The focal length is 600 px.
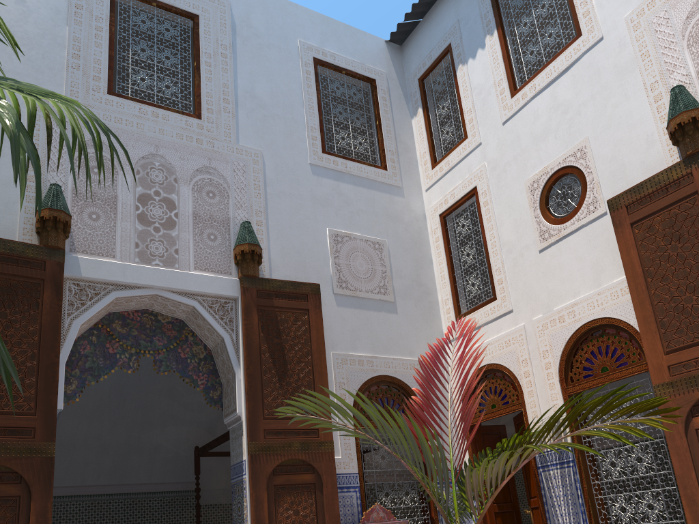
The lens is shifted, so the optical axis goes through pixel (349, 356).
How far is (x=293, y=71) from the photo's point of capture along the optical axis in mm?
4965

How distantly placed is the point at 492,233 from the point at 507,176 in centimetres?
42

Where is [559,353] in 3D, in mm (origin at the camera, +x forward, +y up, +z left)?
(3892, 22, -1366)

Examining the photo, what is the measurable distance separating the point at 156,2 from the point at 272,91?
40.4 inches

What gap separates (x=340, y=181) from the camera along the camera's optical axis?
15.9ft

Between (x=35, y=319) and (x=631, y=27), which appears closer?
(x=35, y=319)

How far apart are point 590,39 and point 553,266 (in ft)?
4.79

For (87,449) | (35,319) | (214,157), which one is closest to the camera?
(35,319)

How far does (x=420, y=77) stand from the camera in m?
5.48

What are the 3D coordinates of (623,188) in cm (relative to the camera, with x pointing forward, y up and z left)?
(358, 100, -164)

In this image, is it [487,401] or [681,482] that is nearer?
[681,482]

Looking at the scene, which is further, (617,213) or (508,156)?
(508,156)

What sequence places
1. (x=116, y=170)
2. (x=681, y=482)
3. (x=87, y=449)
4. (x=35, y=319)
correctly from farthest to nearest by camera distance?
(x=87, y=449) > (x=116, y=170) > (x=35, y=319) > (x=681, y=482)

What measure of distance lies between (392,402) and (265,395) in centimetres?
107

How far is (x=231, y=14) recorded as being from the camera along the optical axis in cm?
481

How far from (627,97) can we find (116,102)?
3.28m

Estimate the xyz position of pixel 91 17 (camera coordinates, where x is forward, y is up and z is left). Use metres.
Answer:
(4.13, 2.34, 1.78)

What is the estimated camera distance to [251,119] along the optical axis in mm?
4587

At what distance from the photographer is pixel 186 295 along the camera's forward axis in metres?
3.88

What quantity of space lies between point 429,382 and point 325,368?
79 cm

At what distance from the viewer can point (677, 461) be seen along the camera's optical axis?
121 inches

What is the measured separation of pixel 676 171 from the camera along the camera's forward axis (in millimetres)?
3209

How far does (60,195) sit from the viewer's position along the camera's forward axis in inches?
140
